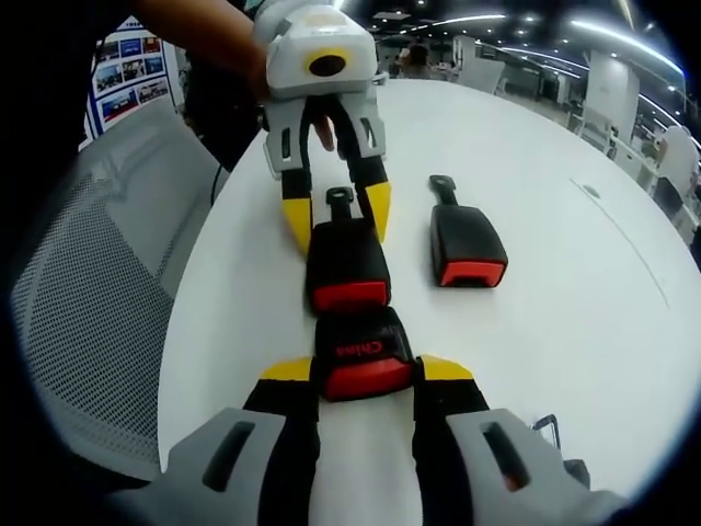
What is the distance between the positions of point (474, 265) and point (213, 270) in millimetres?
222

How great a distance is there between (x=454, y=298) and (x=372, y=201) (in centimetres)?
9.8

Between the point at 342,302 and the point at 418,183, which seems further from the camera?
the point at 418,183

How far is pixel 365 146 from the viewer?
0.17 meters

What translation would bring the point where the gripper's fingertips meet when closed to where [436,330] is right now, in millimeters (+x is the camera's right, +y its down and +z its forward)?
(47, -17, 14)

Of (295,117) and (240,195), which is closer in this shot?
(295,117)

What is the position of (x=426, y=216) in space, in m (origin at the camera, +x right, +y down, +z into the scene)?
(0.068, -0.044, 0.217)

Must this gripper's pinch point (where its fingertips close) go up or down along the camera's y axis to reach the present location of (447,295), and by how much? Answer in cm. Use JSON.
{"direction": "up", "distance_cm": 3.7}

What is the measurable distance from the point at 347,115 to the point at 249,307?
170 millimetres

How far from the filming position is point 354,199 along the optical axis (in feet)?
0.78

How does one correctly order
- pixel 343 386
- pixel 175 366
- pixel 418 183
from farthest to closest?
pixel 418 183
pixel 175 366
pixel 343 386

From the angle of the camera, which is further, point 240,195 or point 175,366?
point 240,195

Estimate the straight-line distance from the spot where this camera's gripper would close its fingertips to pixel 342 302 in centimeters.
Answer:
4.1

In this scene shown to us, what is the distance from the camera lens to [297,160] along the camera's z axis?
6.16 inches

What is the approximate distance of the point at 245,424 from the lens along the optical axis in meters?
0.05

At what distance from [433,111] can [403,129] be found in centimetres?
21.9

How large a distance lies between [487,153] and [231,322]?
0.43 metres

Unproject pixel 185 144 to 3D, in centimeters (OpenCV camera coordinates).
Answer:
(-31.3, -21.4, 29.6)

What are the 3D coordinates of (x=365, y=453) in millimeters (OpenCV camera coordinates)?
(4, 102, 92)

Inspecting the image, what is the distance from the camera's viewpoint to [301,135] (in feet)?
0.51

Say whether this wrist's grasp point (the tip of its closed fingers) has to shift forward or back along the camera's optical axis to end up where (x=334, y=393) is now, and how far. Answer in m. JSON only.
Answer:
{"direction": "back", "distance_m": 0.023}

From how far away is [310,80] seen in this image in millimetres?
114

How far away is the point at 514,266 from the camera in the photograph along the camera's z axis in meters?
0.17

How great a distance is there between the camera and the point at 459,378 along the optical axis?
8.1 cm

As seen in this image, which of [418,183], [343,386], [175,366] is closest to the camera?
[343,386]

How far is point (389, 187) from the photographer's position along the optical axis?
0.18 meters

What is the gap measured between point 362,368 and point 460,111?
2.369 ft
